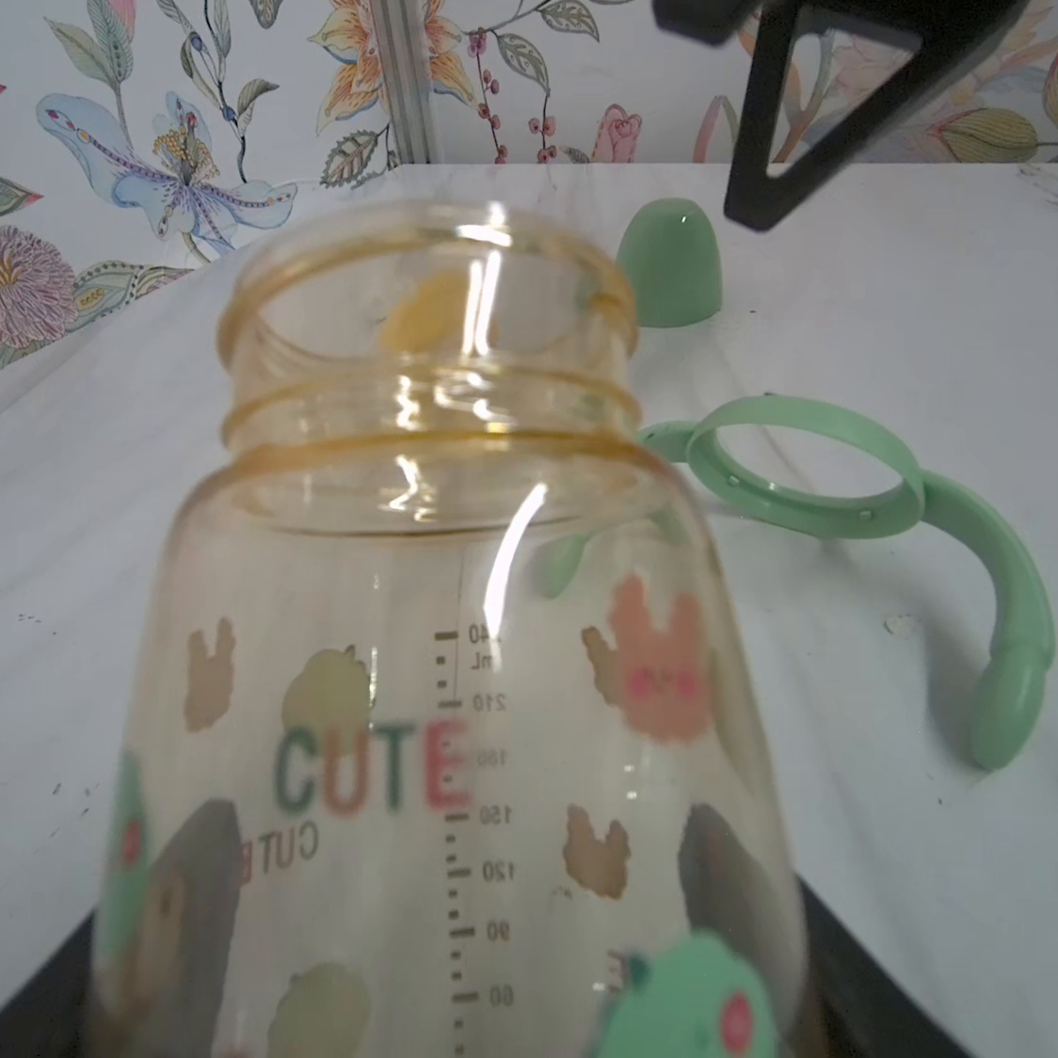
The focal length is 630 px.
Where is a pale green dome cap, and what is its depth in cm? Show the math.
Pixel: (668, 267)
Edges: (629, 277), (718, 247)
Span in pixels = √((718 − 629)² + (277 − 247)²) = 94 px
Actual span ≈ 4.7 cm
Depth = focal length × actual span ÷ span in pixels = 630 × 4.7 ÷ 94 = 31.5 cm
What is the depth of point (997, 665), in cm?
14.7
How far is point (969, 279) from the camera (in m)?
0.329
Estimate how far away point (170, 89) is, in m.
0.546
